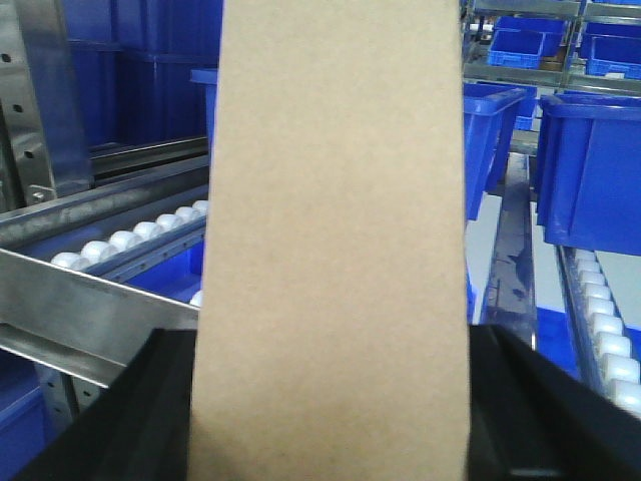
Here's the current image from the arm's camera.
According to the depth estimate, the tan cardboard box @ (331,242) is 88 mm from the camera.
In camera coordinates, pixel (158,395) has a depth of 84 mm.
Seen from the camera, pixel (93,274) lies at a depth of 489 mm.
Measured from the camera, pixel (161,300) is 380 mm away.
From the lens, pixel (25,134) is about 544 mm away.
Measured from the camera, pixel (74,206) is 574 mm away.
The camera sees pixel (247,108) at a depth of 92 mm.
